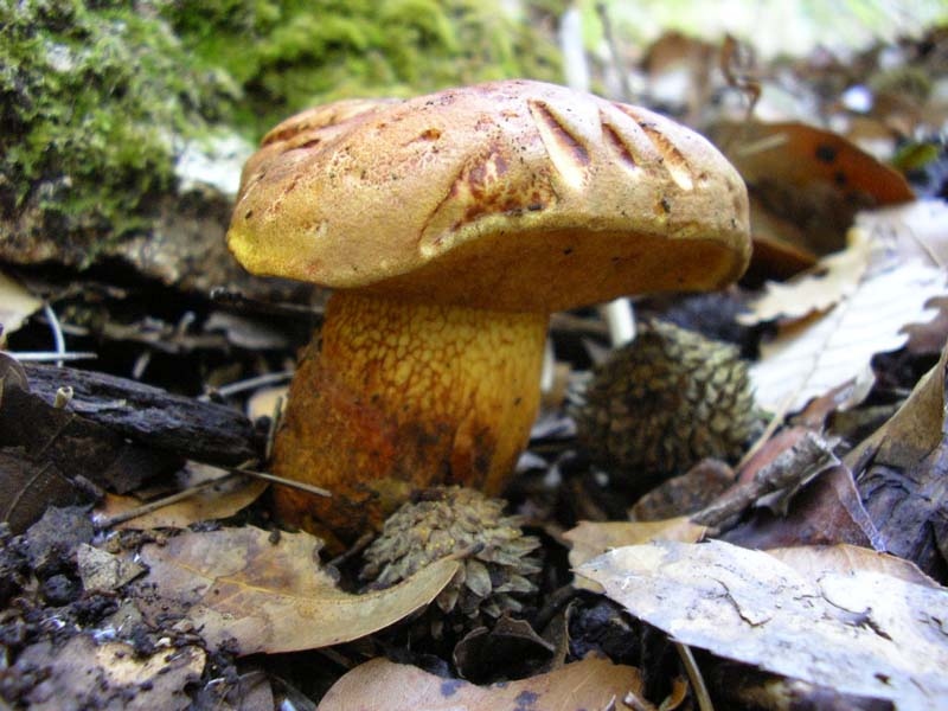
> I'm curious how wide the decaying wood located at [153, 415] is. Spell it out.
one centimetre
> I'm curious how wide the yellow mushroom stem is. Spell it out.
four centimetres
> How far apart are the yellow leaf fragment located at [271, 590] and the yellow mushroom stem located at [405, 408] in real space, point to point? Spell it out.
four centimetres
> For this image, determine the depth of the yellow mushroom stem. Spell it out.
sixteen centimetres
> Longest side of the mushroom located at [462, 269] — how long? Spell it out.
eight centimetres
